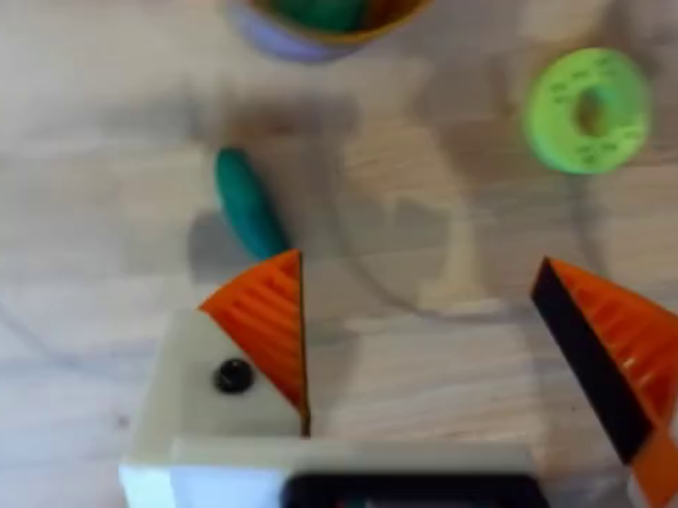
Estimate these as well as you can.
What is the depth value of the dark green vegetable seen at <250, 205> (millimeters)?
328 mm
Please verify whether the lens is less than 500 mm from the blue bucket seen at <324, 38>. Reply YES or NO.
YES
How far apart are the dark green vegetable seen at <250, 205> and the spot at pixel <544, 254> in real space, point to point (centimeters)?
24 cm
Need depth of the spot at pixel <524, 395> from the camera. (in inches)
17 in
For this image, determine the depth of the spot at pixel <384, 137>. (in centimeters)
38 cm
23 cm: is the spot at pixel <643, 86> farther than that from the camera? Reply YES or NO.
YES
